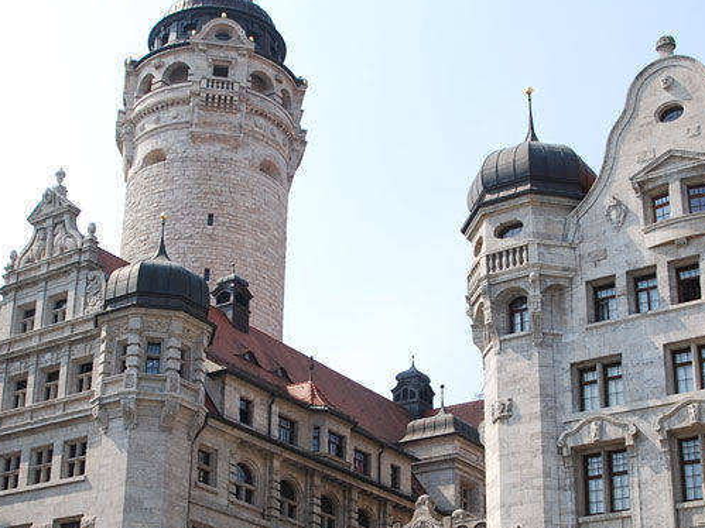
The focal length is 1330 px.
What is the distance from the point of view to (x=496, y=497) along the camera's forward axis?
36807 mm

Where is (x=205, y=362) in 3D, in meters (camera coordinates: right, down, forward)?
(-5.29, 3.54, 47.58)

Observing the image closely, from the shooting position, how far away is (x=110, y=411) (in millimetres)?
44025

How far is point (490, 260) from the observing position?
130ft

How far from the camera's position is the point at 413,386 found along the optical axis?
65627mm

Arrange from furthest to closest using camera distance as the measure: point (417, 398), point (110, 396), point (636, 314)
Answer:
point (417, 398) > point (110, 396) > point (636, 314)

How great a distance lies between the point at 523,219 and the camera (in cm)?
3983

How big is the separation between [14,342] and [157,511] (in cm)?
1059

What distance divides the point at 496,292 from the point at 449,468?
20.3m

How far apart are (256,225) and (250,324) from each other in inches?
249

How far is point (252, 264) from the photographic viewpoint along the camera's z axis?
66.8 m

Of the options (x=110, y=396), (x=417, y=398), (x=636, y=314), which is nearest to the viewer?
(x=636, y=314)

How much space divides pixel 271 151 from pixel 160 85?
6.81 meters

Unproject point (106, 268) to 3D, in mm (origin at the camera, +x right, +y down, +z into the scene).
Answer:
(-9318, 195, 50276)

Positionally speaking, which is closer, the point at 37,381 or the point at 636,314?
the point at 636,314

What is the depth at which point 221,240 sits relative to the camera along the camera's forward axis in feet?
217

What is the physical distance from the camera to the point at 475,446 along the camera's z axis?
58605mm

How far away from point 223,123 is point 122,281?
77.6 feet

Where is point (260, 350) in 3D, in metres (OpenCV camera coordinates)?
(-3.81, 3.61, 54.93)

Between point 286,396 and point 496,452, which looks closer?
point 496,452

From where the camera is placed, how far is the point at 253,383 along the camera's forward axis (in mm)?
49393

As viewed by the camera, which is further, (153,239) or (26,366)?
(153,239)

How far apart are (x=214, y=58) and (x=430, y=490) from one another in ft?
85.3
